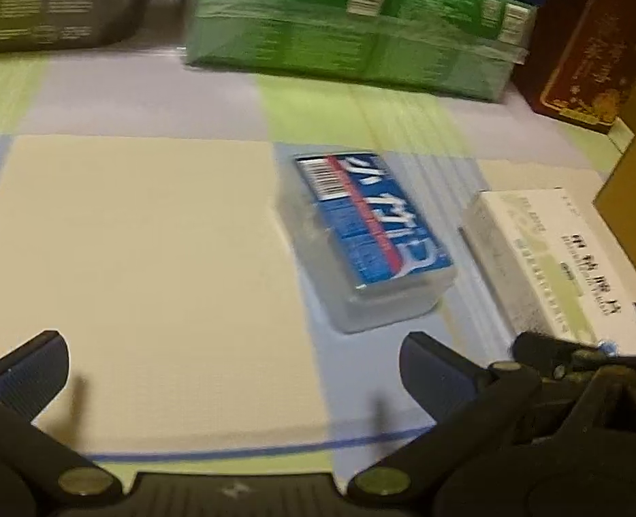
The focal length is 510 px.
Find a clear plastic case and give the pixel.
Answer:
[372,243]

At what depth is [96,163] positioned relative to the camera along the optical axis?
0.235 metres

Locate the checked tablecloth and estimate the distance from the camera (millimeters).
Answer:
(136,248), 210 millimeters

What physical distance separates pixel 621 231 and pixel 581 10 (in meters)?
0.186

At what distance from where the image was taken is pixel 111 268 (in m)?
0.200

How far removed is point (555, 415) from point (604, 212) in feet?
1.007

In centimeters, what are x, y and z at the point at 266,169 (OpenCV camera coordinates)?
(-2.7, -4.7, 26.8)

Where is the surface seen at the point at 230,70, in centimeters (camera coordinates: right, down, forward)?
(-5.8, -12.8, 32.6)

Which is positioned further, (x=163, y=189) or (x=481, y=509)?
(x=163, y=189)

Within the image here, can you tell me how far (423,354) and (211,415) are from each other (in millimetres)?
82

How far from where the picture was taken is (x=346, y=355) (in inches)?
8.19

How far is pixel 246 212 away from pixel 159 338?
0.083 m

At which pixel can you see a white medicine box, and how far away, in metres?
(551,256), 0.241 metres

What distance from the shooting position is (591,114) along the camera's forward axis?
0.429 meters

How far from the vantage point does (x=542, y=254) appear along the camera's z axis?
0.240m

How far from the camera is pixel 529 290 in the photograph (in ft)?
0.746

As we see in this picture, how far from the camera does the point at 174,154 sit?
10.10 inches

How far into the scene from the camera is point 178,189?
240mm

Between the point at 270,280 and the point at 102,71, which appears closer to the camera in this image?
the point at 270,280
